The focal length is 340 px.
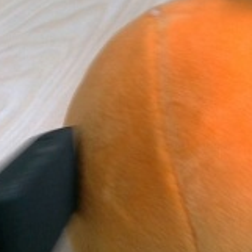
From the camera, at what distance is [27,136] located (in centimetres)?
18.6

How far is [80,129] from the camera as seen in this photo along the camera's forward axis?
0.09m

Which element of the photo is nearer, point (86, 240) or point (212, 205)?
point (212, 205)

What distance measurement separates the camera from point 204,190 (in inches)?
2.74

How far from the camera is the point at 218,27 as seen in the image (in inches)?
3.57

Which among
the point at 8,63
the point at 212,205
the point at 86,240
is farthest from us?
the point at 8,63

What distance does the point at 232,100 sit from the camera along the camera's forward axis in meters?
0.07

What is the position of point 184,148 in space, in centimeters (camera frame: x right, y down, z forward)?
(1.3, 0.5, 7.2)

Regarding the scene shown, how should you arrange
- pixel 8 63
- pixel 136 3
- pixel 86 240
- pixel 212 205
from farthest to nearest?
pixel 136 3 > pixel 8 63 > pixel 86 240 > pixel 212 205

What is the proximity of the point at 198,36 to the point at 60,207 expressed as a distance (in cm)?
5.5

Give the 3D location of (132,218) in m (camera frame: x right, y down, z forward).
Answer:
(0.002, 0.021, 0.077)

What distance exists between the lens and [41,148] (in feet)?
0.27

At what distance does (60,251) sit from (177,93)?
10.3 cm

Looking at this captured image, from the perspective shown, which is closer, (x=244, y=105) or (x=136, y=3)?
(x=244, y=105)

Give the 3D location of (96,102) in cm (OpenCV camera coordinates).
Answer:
(-0.7, -0.6, 8.9)

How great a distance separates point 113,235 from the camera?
8.1 cm

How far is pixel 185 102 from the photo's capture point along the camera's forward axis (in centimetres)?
7.5

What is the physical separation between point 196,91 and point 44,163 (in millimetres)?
36

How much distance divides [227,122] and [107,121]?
0.095 feet

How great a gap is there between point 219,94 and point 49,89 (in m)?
0.15

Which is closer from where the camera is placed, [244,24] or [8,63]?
[244,24]

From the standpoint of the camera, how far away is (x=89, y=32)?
251mm

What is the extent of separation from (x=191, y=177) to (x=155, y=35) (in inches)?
1.46
